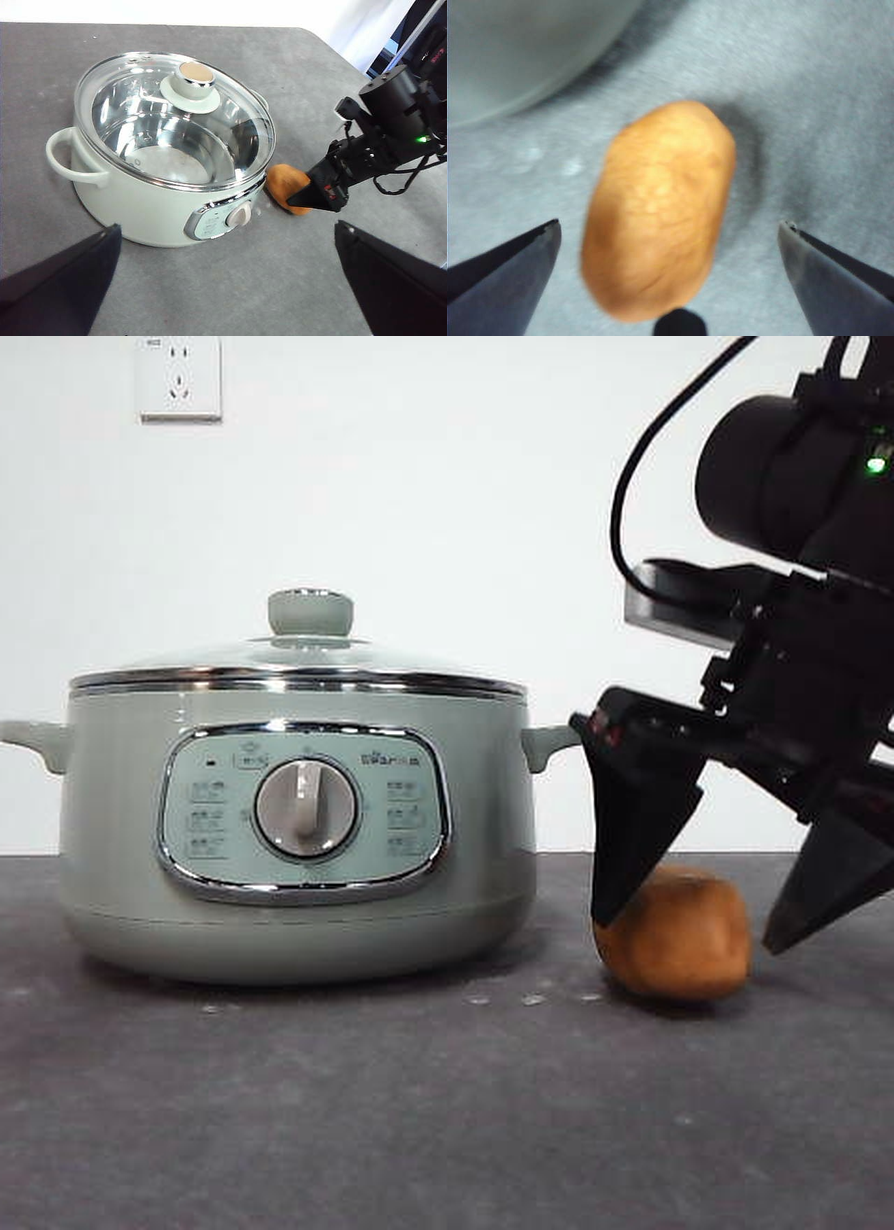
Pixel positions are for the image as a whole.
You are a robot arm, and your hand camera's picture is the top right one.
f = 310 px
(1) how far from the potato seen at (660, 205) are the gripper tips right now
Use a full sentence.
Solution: Measured at the fingertips, my distance to the potato seen at (660, 205) is 27 mm.
